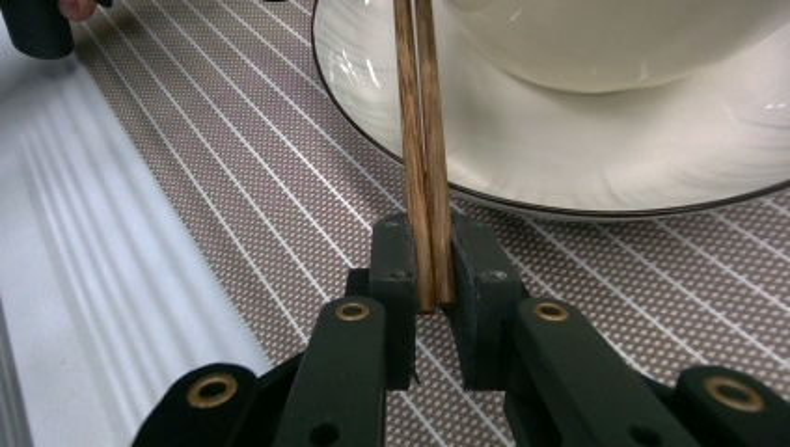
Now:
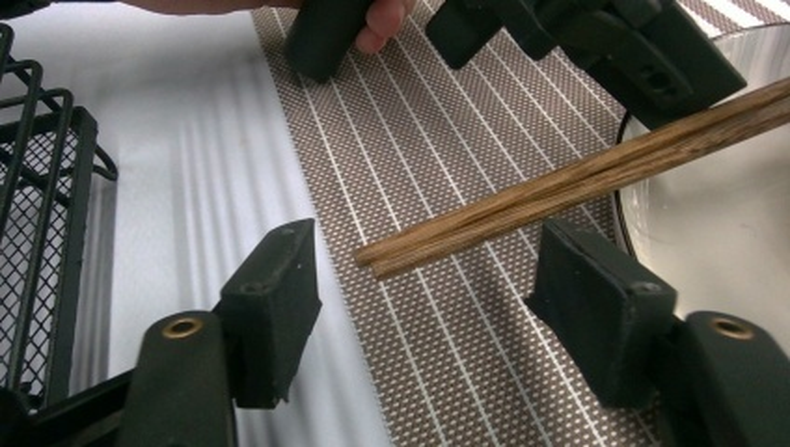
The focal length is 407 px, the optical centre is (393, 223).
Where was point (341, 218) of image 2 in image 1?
[162, 154]
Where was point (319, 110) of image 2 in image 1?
[132, 82]
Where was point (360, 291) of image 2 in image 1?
[183, 197]
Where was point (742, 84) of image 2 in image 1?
moved
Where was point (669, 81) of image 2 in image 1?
out of view
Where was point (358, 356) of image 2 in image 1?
[188, 241]
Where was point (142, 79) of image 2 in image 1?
out of view
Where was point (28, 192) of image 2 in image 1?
out of view
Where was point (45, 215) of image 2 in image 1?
out of view
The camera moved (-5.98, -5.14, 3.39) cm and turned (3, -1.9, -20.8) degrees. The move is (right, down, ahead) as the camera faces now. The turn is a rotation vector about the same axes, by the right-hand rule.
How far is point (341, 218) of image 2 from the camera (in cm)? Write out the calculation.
Match in image 1: (162, 154)
Lens distortion: small
Corrected for the turn = (162, 154) rotated by (-3, 1.9, 20.8) degrees = (216, 104)
Parallax in x = 216 - 341 = -125 px
Pixels from centre = 216 - 393 = -177 px
Depth = (focal length * move right - pixels from centre * move ahead) / parallax = (407 * (-5.98) - (-177) * 3.39) / (-125) = (-2433.86 - (-600.03)) / (-125) = -1833.83 / (-125) = 14.7 cm
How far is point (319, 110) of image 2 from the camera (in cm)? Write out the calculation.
Match in image 1: (132, 82)
Lens distortion: small
Corrected for the turn = (132, 82) rotated by (-3, 1.9, 20.8) degrees = (216, 30)
Parallax in x = 216 - 319 = -103 px
Pixels from centre = 216 - 393 = -177 px
Depth = (focal length * move right - pixels from centre * move ahead) / parallax = (407 * (-5.98) - (-177) * 3.39) / (-103) = (-2433.86 - (-600.03)) / (-103) = -1833.83 / (-103) = 17.8 cm
